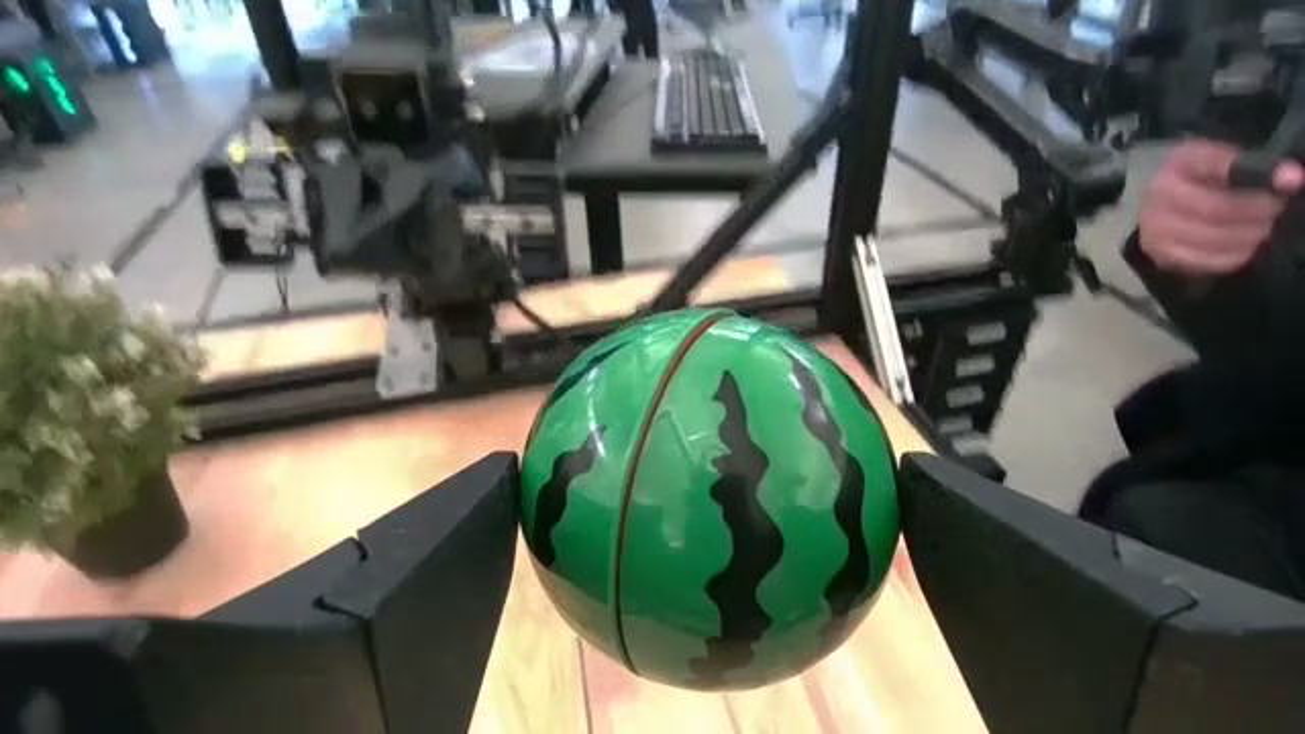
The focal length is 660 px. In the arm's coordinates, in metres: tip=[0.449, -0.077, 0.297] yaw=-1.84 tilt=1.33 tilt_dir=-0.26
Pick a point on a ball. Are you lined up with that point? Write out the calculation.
Ball: at (710, 500)
Going straight down, the gripper lands at: (718, 488)
Offset right in the image ≈ -0.003 m
Offset up in the image ≈ -0.019 m
Image right, in the arm's axes = (cos(yaw), sin(yaw)) = (cos(-1.84), sin(-1.84)) = (-0.266, -0.964)
Image up, in the arm's axes = (-sin(yaw), cos(yaw)) = (0.964, -0.266)
Move = offset right × image right + offset up × image up = -0.003 × (-0.266, -0.964) + (-0.019) × (0.964, -0.266) = (-0.018, 0.008) m
Target = tip + move = (0.449, -0.077) + (-0.018, 0.008) = (0.431, -0.069) m
Length of the move = √((-0.018)² + 0.008²) = 0.01970 m
Lined up (within 0.02 m)? 0.01970 < 0.02, so yes
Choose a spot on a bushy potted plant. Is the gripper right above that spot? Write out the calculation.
Bushy potted plant: at (94, 416)
Going straight down, the gripper lands at: (718, 488)
Offset right in the image ≈ -0.324 m
Offset up in the image ≈ 0.202 m
Image right, in the arm's axes = (cos(yaw), sin(yaw)) = (cos(-1.84), sin(-1.84)) = (-0.266, -0.964)
Image up, in the arm's axes = (-sin(yaw), cos(yaw)) = (0.964, -0.266)
Move = offset right × image right + offset up × image up = -0.324 × (-0.266, -0.964) + 0.202 × (0.964, -0.266) = (0.281, 0.259) m
Target = tip + move = (0.449, -0.077) + (0.281, 0.259) = (0.730, 0.182) m
Length of the move = √(0.281² + 0.259²) = 0.382 m
Lined up (within 0.02 m)? 0.382 ≥ 0.02, so no
